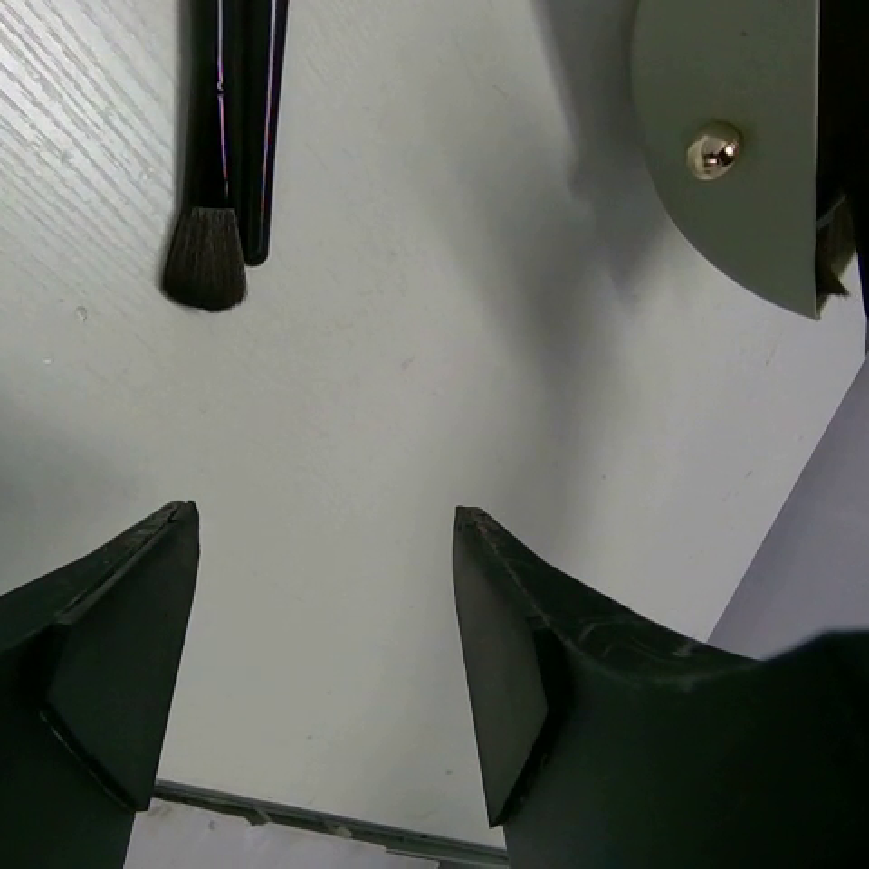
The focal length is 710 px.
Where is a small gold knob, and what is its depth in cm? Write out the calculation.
Position in the image: (714, 152)
Edges: (692, 141), (734, 162)
Apparent size = sqrt((734 - 692)^2 + (162 - 141)^2) = 47 px
Physical size ≈ 2.0 cm
Depth = focal length * physical size / apparent size = 710 * 2.0 / 47 = 30.2 cm
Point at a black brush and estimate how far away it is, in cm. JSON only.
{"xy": [203, 276], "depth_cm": 22.0}
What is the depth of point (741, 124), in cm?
28.9
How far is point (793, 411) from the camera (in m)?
0.71
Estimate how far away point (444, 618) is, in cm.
39.6
